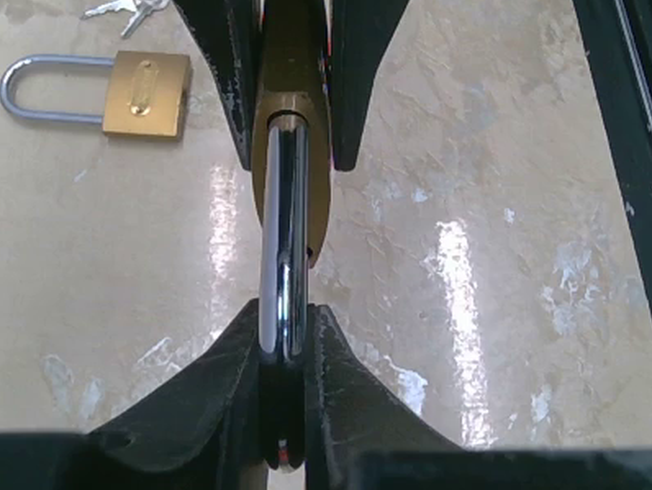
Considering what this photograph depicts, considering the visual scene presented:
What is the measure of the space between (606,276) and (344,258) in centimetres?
15.1

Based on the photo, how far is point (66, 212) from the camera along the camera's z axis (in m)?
0.369

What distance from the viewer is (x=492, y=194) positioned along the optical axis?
381 millimetres

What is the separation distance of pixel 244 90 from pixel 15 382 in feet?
0.877

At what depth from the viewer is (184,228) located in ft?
1.208

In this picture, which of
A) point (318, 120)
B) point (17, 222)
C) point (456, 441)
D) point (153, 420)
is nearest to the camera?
point (153, 420)

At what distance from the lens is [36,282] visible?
355mm

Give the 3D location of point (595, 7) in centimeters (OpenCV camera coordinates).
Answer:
(18.5, -16.3, 42.9)

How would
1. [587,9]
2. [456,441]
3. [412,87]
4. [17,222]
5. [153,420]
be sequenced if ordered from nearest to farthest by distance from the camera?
[153,420], [456,441], [17,222], [412,87], [587,9]

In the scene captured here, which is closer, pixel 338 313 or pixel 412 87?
pixel 338 313

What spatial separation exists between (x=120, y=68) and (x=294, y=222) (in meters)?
0.311

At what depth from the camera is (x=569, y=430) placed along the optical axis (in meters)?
0.340

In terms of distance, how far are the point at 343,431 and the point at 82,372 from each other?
29.8 cm

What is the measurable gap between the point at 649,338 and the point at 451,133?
163mm

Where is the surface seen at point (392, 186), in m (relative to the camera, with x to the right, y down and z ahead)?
(0.040, -0.036, 0.381)

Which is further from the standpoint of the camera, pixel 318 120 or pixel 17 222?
pixel 17 222

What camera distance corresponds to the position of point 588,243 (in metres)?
0.373

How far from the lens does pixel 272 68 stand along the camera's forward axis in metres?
0.129

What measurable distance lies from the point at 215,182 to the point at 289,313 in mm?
279

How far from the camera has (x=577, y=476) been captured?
33 mm

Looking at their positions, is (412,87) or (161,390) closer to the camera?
(161,390)

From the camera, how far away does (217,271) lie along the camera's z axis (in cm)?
36.1

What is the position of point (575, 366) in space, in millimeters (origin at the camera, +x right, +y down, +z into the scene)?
(136, 66, 351)
